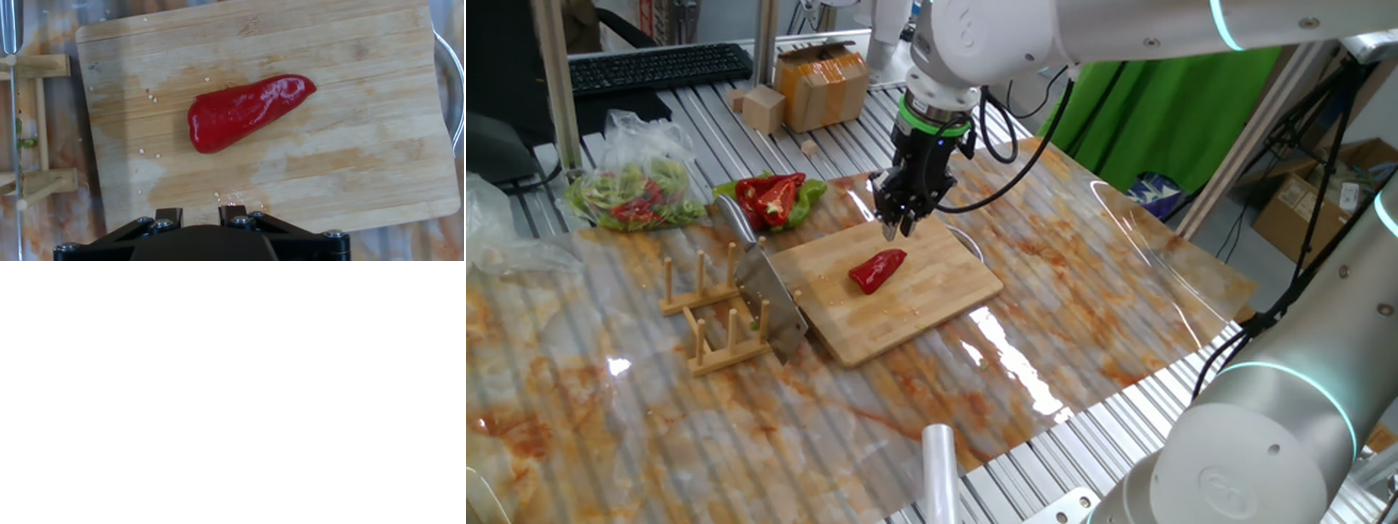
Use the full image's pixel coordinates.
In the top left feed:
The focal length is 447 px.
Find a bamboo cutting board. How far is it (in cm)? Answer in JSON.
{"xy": [341, 30], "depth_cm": 42.8}
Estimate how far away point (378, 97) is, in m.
0.427
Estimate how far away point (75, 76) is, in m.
0.455
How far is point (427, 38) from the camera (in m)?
0.425
